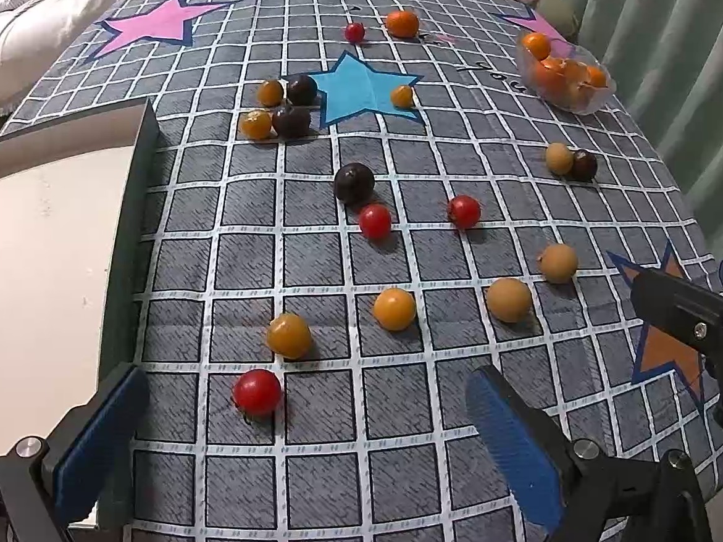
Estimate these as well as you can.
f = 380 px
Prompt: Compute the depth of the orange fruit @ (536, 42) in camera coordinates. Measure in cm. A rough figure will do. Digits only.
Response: 31

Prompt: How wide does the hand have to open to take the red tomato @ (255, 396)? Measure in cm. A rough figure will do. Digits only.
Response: 2

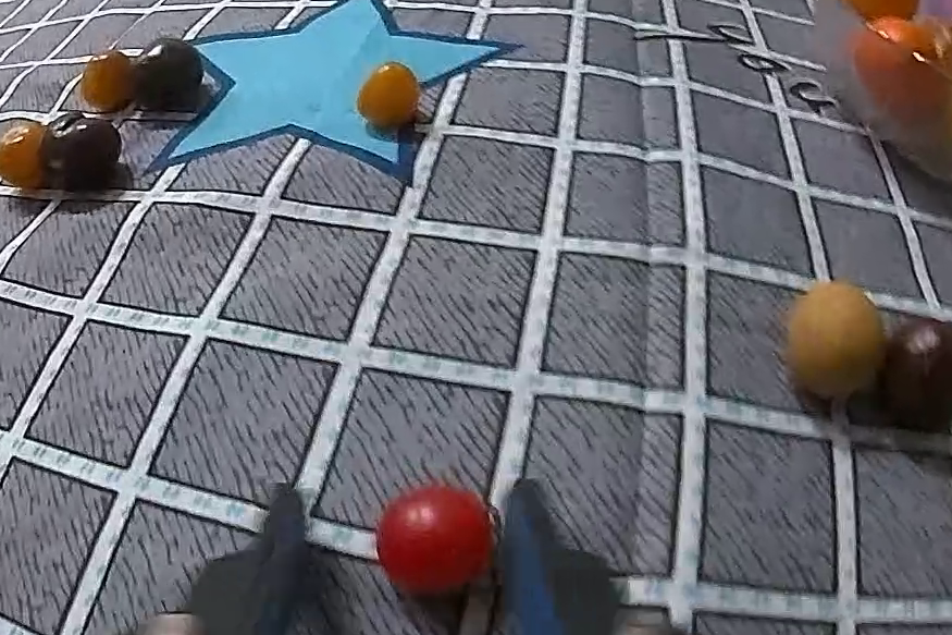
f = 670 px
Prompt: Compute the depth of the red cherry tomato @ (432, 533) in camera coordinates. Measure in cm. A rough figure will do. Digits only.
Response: 11

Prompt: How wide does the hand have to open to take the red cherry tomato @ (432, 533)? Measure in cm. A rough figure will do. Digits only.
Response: 2

